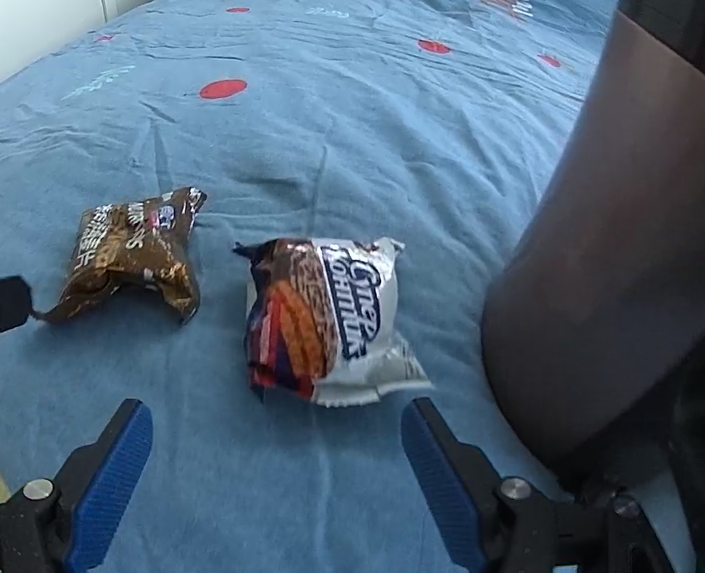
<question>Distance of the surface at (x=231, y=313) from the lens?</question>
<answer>Around 18.7 cm</answer>
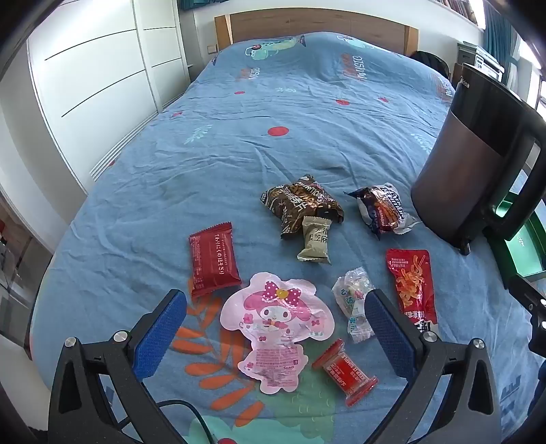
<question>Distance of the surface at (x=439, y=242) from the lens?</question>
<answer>Around 22.4 cm</answer>
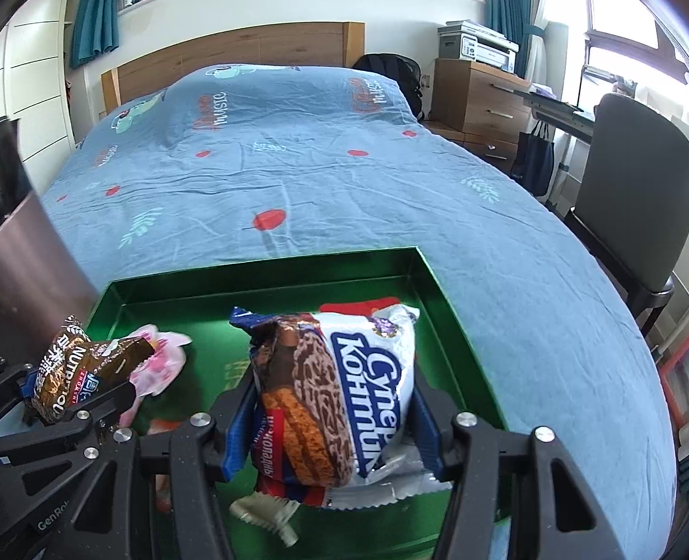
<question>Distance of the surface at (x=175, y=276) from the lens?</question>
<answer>Around 22.1 cm</answer>
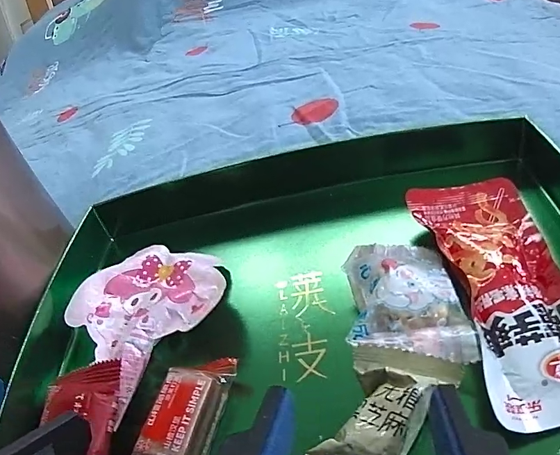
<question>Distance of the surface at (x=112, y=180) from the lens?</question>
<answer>Around 36.8 cm</answer>
